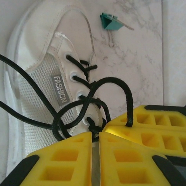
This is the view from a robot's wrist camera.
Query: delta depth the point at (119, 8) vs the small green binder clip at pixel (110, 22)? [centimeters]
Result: 6.4 centimetres
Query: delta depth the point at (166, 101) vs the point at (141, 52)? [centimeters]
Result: 22.8 centimetres
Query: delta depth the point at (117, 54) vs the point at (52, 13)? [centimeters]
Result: 18.2 centimetres
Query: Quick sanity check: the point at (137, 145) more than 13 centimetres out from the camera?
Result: no
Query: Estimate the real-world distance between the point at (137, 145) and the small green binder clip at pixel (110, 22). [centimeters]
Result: 24.3 centimetres
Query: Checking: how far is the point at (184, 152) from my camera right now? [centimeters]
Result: 9.2 centimetres
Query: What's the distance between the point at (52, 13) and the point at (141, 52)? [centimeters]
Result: 34.1 centimetres
